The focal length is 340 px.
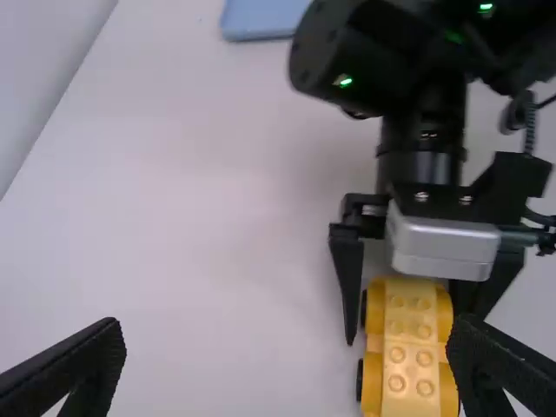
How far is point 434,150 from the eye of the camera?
19.1 cm

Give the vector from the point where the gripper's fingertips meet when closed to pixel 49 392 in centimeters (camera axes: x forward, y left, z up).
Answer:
(-2.8, 4.7, -0.1)

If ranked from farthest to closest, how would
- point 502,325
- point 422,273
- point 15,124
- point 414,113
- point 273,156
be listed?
1. point 15,124
2. point 273,156
3. point 502,325
4. point 414,113
5. point 422,273

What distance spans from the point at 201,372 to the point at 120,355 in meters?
0.181

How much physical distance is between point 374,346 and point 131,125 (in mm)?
351

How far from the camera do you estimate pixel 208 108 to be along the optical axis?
15.38 inches

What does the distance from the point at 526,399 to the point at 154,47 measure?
53.0cm

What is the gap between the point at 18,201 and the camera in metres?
0.365

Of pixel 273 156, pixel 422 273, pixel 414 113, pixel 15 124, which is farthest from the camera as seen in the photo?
pixel 15 124

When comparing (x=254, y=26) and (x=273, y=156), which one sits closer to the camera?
(x=273, y=156)

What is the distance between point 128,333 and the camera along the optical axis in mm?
277

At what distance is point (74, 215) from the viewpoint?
0.344 m

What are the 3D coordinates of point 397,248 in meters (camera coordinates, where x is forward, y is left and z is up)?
(0.156, -0.051, -0.017)

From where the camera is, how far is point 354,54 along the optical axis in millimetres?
172

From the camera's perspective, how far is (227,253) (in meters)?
0.299

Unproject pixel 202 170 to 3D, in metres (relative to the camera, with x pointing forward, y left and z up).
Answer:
(0.348, 0.085, 0.042)

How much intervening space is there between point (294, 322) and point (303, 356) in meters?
0.025

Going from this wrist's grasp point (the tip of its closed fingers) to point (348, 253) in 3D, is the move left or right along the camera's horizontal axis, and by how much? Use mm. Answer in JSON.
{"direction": "right", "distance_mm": 39}

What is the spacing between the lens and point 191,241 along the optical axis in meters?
0.309

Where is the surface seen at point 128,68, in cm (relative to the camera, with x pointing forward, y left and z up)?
(45.1, 21.1, 19.3)

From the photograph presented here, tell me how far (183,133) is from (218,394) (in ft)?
0.869

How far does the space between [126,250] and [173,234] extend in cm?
4.6

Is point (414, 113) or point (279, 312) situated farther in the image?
point (279, 312)

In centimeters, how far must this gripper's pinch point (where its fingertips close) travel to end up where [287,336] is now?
17.4

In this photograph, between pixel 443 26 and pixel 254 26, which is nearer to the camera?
pixel 443 26

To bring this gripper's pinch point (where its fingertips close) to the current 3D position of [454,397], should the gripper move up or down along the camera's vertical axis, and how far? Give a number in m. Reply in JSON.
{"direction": "down", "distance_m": 0.075}

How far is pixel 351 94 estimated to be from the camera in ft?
0.611
